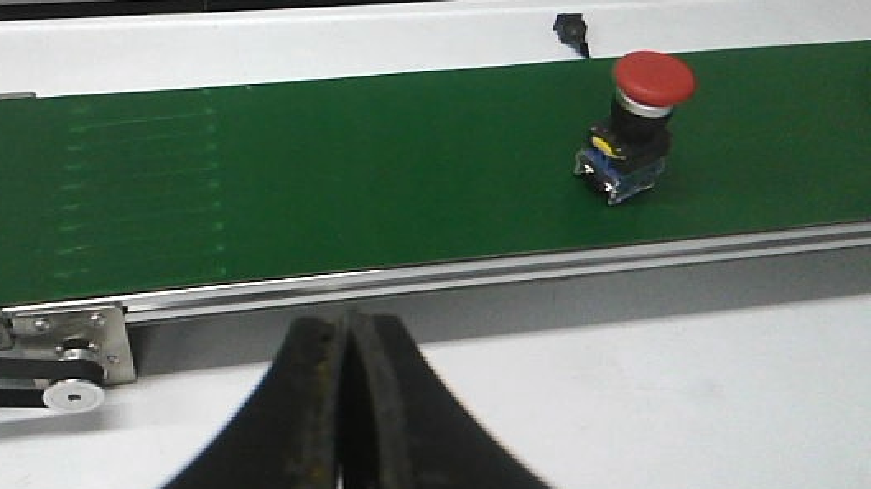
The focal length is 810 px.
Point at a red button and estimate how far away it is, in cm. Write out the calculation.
Location: (652, 79)
Opposite edges: (616, 79), (695, 79)
Span in pixels = 695 - 616 = 79 px
Physical span: about 3.7 cm
Distance from the camera = focal length * physical span / span in pixels = 810 * 3.7 / 79 = 37.9 cm
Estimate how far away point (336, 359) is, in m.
0.103
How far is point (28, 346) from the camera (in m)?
0.381
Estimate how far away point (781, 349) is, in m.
0.451
